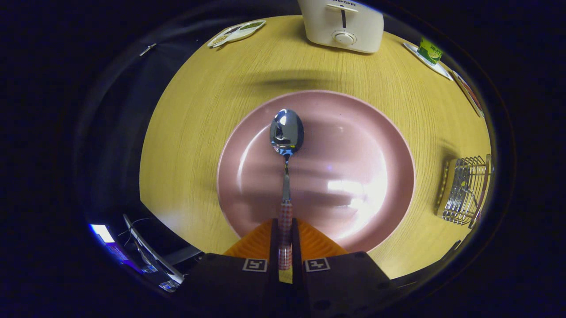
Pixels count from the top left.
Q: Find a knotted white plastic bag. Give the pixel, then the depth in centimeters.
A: No knotted white plastic bag visible.
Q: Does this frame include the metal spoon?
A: Yes.
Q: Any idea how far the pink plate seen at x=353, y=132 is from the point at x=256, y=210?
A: 15.2 cm.
